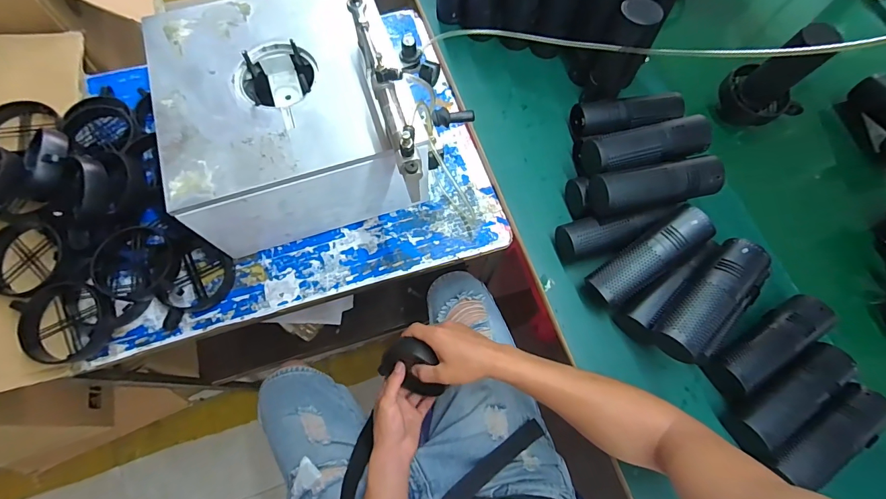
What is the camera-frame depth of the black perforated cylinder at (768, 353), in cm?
50.9
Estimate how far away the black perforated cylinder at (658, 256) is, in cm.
52.5
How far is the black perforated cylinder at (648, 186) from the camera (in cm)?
52.9
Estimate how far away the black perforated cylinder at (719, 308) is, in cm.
47.8
